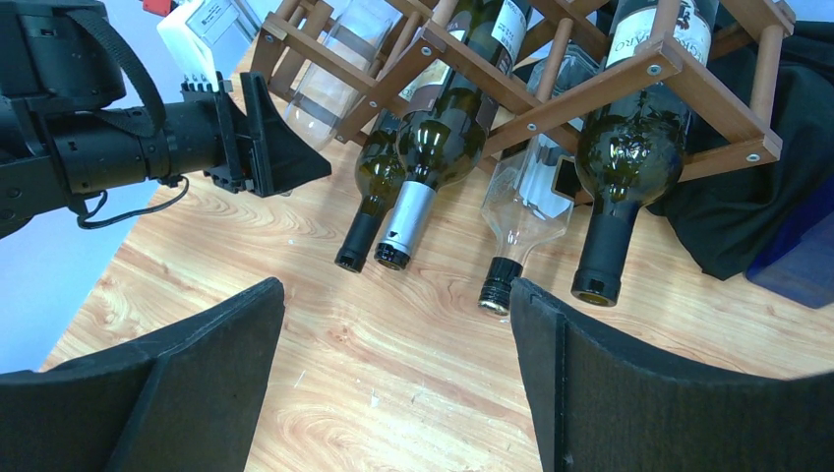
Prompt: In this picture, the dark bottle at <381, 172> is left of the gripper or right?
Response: For the dark bottle at <381, 172>, it's left.

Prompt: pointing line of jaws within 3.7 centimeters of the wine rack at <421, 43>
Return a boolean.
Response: true

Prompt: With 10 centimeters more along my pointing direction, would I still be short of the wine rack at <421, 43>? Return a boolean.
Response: true

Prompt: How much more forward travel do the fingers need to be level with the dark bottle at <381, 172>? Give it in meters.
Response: Something like 0.250 meters.

